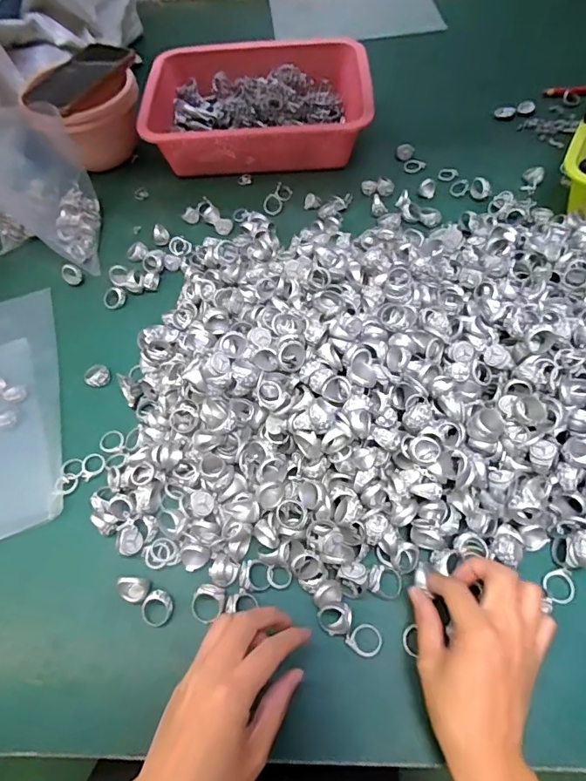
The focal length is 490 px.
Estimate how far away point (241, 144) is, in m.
0.647
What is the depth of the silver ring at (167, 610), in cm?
38.8
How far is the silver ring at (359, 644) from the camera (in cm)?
36.8
